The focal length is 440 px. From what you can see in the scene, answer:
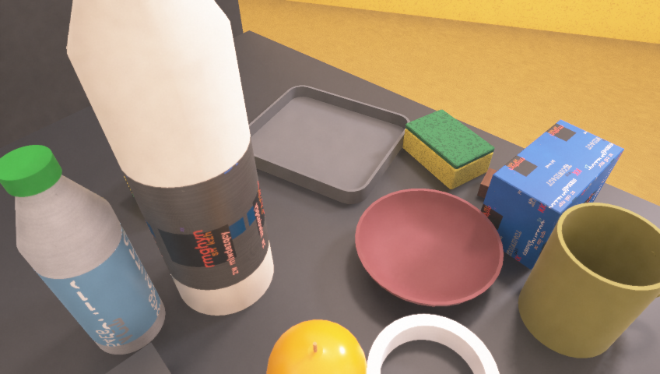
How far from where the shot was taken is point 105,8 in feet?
0.684

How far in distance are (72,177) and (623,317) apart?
0.544 m

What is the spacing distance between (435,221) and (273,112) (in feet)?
0.849

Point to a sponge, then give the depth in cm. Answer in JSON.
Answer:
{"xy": [447, 148], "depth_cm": 47.7}

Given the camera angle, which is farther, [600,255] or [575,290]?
[600,255]

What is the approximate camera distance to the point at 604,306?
30.0 cm

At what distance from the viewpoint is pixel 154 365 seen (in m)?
0.311

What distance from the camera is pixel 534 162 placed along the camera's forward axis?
0.397 m

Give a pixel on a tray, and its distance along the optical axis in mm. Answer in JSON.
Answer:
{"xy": [327, 142], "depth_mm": 539}

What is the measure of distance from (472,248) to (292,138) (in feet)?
0.827

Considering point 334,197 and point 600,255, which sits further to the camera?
point 334,197

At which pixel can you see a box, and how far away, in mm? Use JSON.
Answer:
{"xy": [546, 187], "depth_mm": 374}

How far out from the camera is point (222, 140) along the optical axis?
267 mm

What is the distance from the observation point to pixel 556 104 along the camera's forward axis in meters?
2.126

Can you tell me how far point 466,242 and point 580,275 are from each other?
130 millimetres

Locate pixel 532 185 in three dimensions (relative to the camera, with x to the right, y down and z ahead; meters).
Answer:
(0.172, -0.002, 0.376)

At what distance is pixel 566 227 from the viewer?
34.6 cm

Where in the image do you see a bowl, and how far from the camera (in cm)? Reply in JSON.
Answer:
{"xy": [429, 247], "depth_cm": 42.4}

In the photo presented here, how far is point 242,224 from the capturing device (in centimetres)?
32.2

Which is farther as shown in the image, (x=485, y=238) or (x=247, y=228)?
(x=485, y=238)

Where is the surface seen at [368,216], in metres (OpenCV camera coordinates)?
(0.037, 0.028, 0.423)
